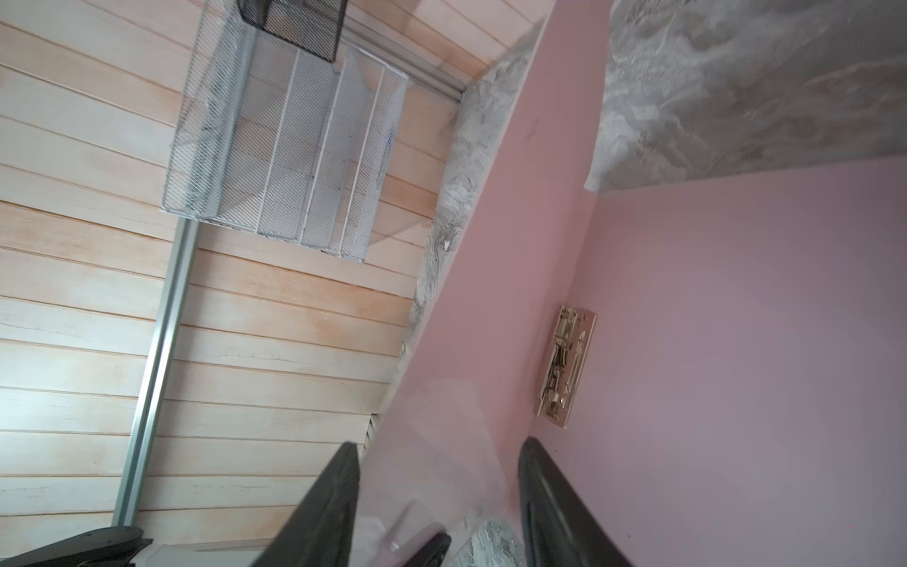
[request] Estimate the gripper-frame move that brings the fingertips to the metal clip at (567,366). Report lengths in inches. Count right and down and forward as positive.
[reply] +5.0, +4.3, +6.3
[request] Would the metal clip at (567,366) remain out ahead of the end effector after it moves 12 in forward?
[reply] No.
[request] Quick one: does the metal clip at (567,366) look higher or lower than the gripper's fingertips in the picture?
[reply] Higher.
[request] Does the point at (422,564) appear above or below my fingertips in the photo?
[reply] Below.
